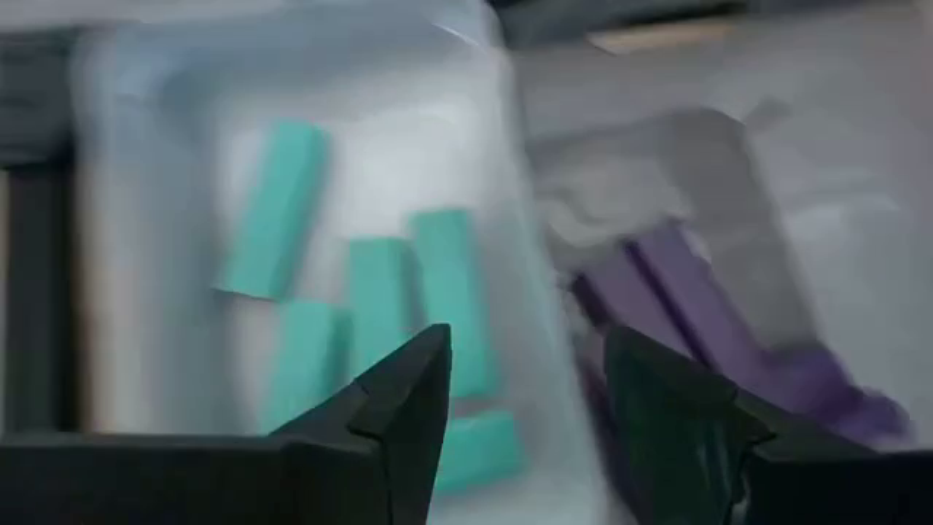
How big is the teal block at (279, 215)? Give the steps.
Actual size ≈ 7.8 cm
Endpoints: (251, 295), (311, 126)
Size in the image = sqrt((311 - 251)^2 + (295 - 126)^2) = 179 px
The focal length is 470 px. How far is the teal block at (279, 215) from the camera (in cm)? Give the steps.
Depth = focal length * actual size / size in the image = 470 * 7.8 / 179 = 20.5 cm
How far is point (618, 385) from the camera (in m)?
0.094
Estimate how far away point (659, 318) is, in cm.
20.2
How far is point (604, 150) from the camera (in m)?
0.227
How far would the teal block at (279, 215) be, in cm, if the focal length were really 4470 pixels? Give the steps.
Depth = focal length * actual size / size in the image = 4470 * 7.8 / 179 = 194.8 cm
